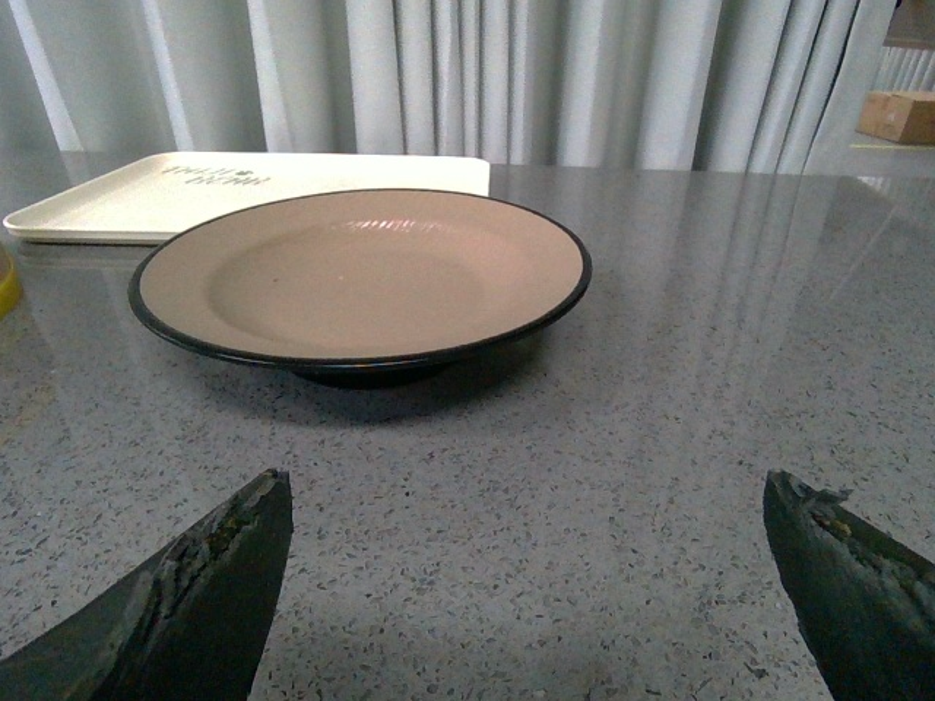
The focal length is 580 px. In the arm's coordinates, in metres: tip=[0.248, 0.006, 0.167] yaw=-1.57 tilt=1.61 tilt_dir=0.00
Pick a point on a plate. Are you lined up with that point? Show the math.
Plate: pixel (368, 285)
Where the gripper would land if it went straight down: below the picture
Offset right in the picture ≈ -0.068 m
Offset up in the picture ≈ 0.244 m
Picture right, in the arm's axes = (cos(yaw), sin(yaw)) = (cos(-1.57), sin(-1.57)) = (0.001, -1.000)
Picture up, in the arm's axes = (-sin(yaw), cos(yaw)) = (1.000, 0.001)
Move = offset right × picture right + offset up × picture up = -0.068 × (0.001, -1.000) + 0.244 × (1.000, 0.001) = (0.244, 0.068) m
New position = tip + move = (0.248, 0.006) + (0.244, 0.068) = (0.492, 0.074) m
Distance to move = √(0.244² + 0.068²) = 0.253 m
Lined up (within 0.02 m)? 0.253 ≥ 0.02, so no
